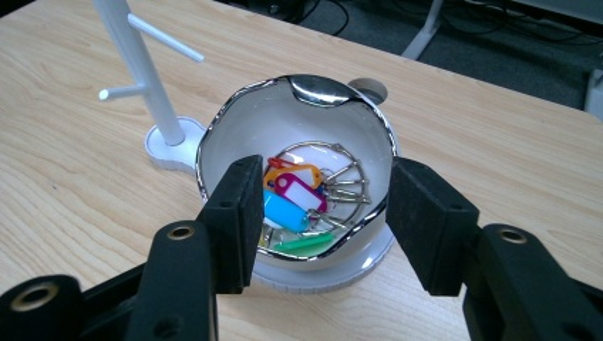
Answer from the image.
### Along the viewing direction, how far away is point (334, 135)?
0.263 m

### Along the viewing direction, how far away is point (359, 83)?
0.374 m

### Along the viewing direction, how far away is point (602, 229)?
0.263 m

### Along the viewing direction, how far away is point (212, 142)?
0.214 m

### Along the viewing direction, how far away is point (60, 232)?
0.268 m

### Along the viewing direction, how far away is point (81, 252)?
0.257 m

